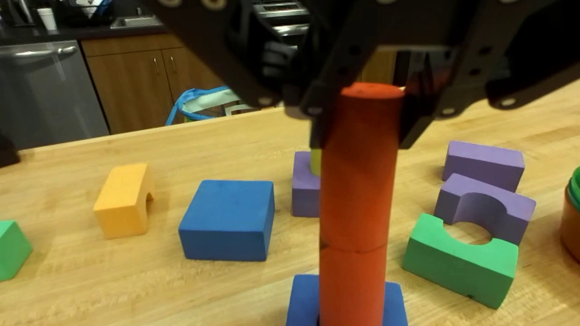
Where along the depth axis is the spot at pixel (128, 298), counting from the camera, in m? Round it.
0.17 m

